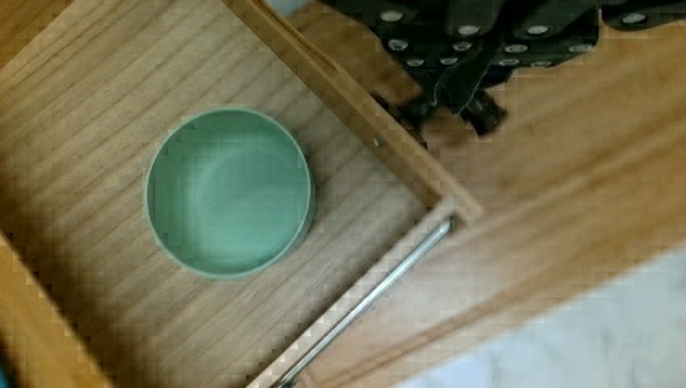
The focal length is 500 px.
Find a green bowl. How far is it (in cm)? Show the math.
Location: (230, 188)
Endpoints: (150, 224), (305, 162)
Span in pixels = sqrt((305 - 150)**2 + (224 - 162)**2) = 167 px
Physical span ~ 11.6 cm
Depth = focal length * physical span / span in pixels = 500 * 11.6 / 167 = 34.7 cm
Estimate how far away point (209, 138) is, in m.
0.366
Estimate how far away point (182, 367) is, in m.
0.366
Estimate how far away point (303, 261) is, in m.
0.372
